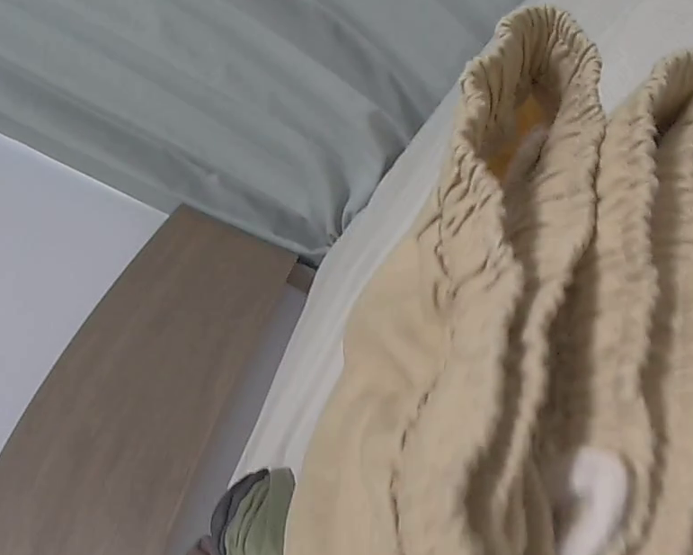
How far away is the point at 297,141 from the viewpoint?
123.0cm

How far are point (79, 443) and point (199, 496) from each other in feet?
0.908

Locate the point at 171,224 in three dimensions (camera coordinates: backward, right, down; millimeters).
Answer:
(-1369, -505, -159)

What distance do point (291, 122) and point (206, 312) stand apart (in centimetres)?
51.9

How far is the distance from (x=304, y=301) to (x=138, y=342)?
0.478 meters

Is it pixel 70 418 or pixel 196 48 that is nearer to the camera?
pixel 70 418

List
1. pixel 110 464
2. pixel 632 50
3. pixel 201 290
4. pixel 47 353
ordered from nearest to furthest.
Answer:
pixel 632 50
pixel 110 464
pixel 47 353
pixel 201 290

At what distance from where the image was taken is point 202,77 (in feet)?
3.881

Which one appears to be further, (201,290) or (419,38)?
(201,290)

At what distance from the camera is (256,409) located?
43.79 inches

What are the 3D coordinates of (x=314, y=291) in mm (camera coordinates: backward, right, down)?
(-1244, -85, 36)

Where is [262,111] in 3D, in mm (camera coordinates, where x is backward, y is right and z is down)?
(-1207, -223, -421)

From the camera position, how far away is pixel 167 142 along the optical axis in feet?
4.371

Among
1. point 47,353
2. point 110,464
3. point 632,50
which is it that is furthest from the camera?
point 47,353

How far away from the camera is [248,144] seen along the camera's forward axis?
1284 mm

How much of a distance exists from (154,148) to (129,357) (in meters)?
0.614

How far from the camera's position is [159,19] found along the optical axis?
3.622ft

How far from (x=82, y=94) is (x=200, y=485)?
1.088m

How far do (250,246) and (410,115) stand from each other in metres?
0.595

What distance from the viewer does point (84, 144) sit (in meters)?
1.338

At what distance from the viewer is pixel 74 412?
0.947 m

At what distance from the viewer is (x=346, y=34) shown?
106.4 cm
